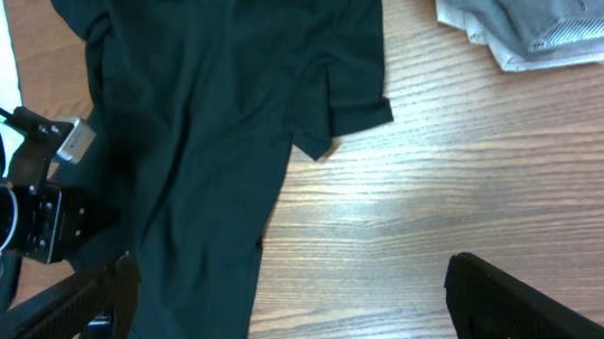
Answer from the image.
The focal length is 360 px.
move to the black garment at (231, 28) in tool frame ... left: 7 cm; up: 1 cm; forward: 38 cm
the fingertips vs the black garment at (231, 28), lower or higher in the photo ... lower
